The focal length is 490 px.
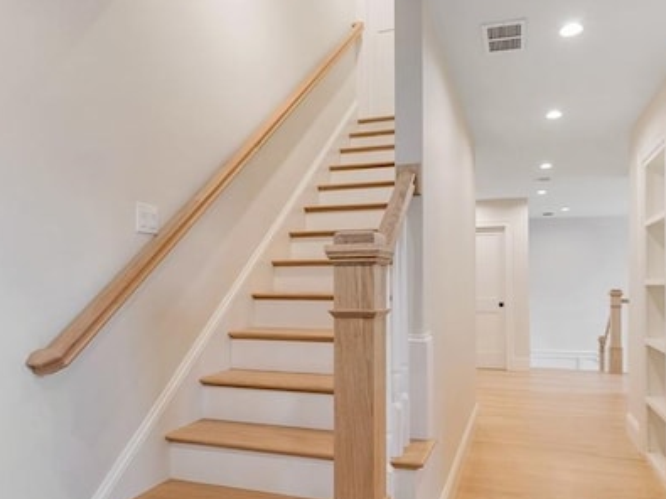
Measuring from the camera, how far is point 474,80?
9.48 feet

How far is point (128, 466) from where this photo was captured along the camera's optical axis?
1.73 meters

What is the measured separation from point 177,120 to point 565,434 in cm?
344

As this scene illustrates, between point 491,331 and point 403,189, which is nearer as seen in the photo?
point 403,189

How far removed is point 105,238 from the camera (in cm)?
173

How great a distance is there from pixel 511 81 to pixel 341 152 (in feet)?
4.69

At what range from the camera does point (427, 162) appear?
197 cm

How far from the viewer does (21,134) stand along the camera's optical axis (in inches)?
57.8

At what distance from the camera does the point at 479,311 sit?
6.71 metres

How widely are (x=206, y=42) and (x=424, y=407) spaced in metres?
1.86

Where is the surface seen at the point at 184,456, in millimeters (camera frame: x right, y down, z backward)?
(-575, 812, -1913)

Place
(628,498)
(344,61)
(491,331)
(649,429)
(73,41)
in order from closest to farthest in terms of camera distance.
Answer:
(73,41)
(628,498)
(649,429)
(344,61)
(491,331)

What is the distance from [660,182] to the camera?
322cm

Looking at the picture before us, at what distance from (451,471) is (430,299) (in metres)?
1.06

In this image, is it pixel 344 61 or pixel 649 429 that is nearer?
pixel 649 429

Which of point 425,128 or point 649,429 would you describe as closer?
point 425,128

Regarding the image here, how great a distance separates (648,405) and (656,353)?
350 millimetres

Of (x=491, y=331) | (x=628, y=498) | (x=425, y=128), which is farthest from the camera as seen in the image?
(x=491, y=331)

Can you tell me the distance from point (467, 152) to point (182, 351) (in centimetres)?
242

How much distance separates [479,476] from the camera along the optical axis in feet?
9.21

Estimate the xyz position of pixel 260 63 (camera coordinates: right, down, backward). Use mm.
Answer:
(-388, -1019, -2865)

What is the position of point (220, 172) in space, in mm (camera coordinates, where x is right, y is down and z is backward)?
(-503, -339, -2321)

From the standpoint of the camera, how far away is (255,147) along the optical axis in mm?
2465
